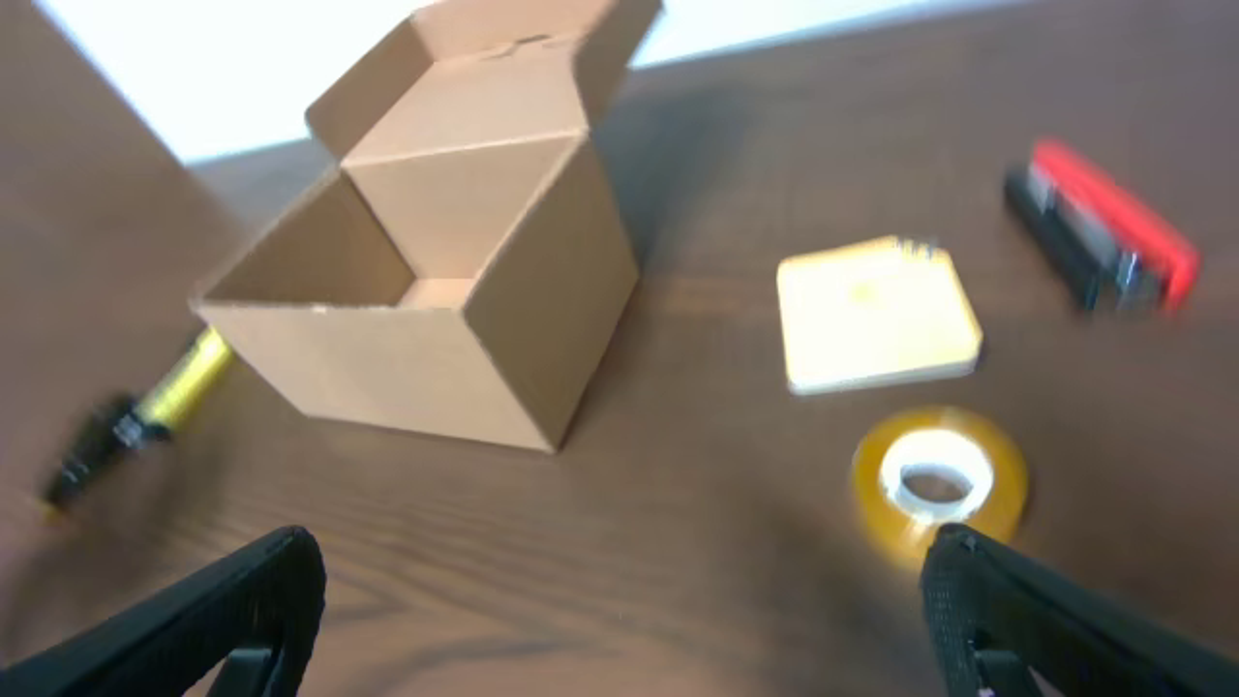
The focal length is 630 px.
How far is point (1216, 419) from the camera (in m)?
0.22
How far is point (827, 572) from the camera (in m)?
0.23
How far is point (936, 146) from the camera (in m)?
0.38
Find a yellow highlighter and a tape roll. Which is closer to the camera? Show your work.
Yellow highlighter: at (130, 423), depth ≈ 43.7 cm
Tape roll: at (936, 442), depth ≈ 23.4 cm
Compare the depths: 23.4 < 43.7
Closer to the camera: tape roll
